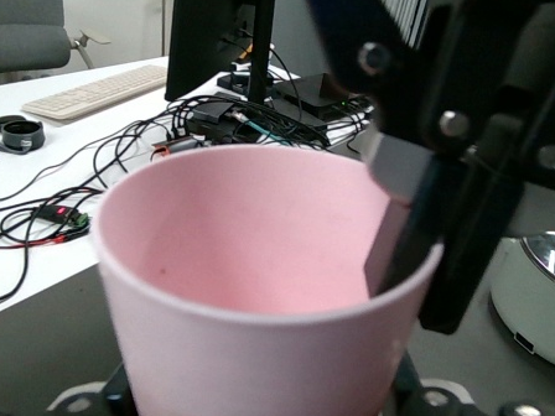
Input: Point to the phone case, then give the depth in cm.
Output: The camera can't see the phone case from here.
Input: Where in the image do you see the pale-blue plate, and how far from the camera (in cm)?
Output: I don't see the pale-blue plate anywhere in the frame.
